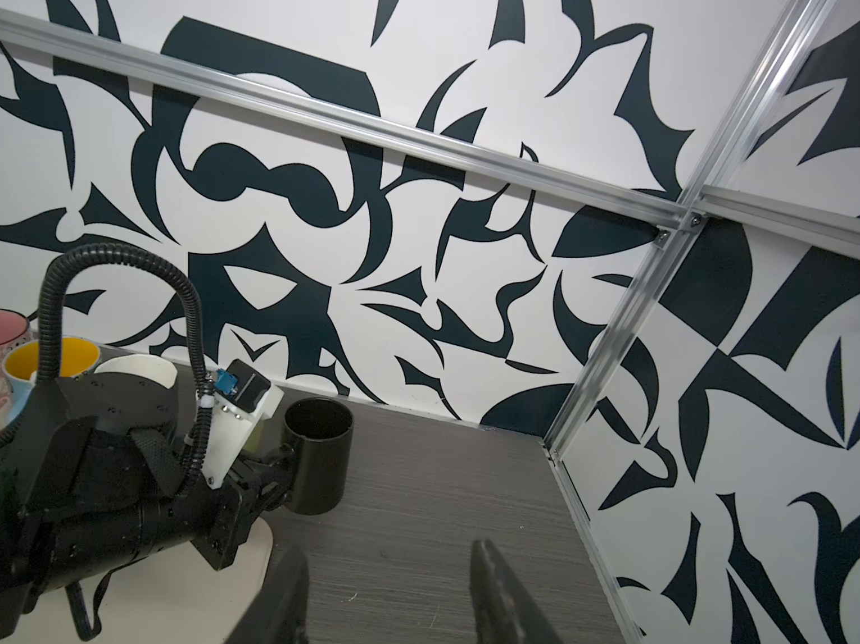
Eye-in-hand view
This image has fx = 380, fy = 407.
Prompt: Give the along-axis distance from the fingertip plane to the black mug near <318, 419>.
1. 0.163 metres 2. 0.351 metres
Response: 2

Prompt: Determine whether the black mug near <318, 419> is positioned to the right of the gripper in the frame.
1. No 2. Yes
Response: 1

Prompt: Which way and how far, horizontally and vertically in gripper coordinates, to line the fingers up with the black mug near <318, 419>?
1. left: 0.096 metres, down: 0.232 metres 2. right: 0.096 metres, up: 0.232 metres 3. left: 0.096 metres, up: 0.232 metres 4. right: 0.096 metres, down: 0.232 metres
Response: 1

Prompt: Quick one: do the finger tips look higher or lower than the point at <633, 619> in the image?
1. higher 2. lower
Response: 1

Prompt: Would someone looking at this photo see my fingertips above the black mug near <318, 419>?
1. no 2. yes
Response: 1

